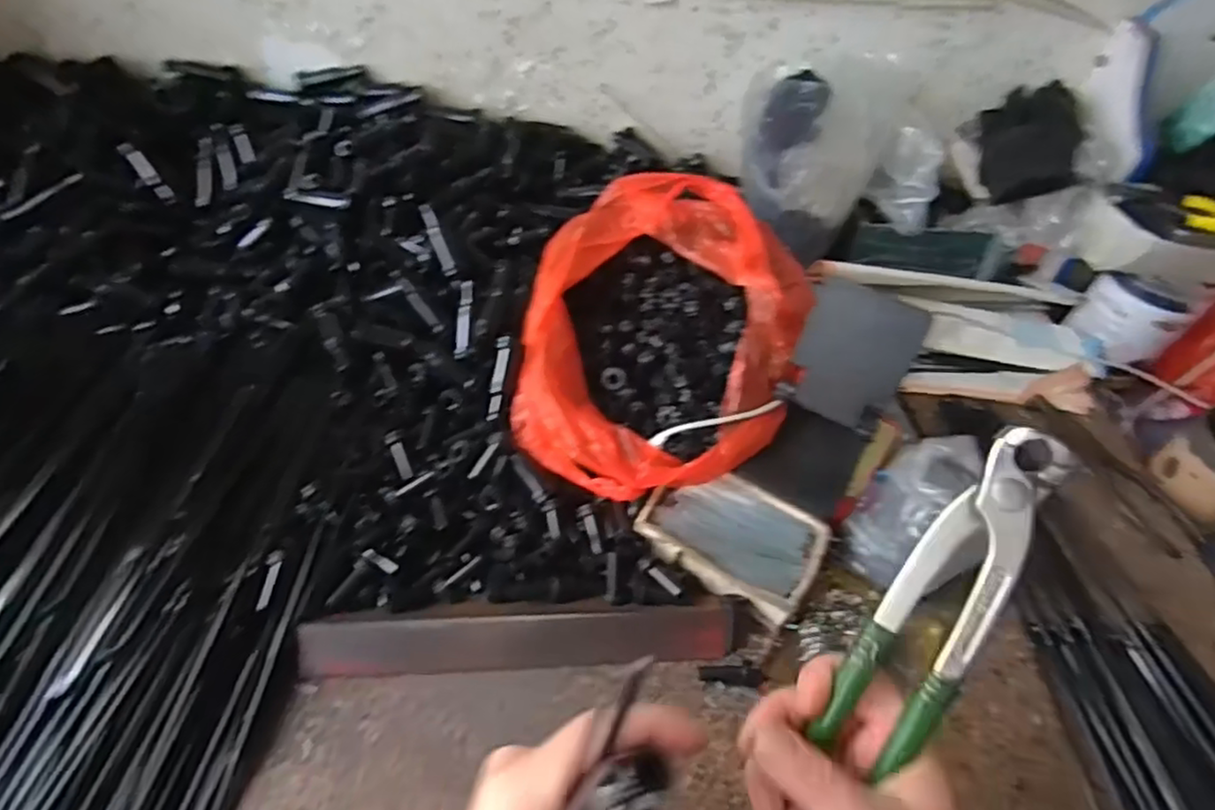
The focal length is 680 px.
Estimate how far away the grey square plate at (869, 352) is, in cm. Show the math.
Edge pixels: (877, 289), (833, 422)
Real span ≈ 10.2 cm
Span in pixels = √((877 − 833)² + (422 − 289)²) = 140 px
Distance from the camera = focal length × real span ÷ span in pixels = 680 × 10.2 ÷ 140 = 49.5 cm
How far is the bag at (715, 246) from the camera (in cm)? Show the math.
Edge pixels: (642, 172), (642, 498)
Real span ≈ 26.0 cm
Span in pixels = 498 − 172 = 326 px
Distance from the camera = focal length × real span ÷ span in pixels = 680 × 26.0 ÷ 326 = 54.2 cm
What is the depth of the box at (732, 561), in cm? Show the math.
Edge pixels: (651, 496), (808, 592)
Real span ≈ 13.8 cm
Span in pixels = √((808 − 651)² + (592 − 496)²) = 184 px
Distance from the camera = focal length × real span ÷ span in pixels = 680 × 13.8 ÷ 184 = 51.0 cm
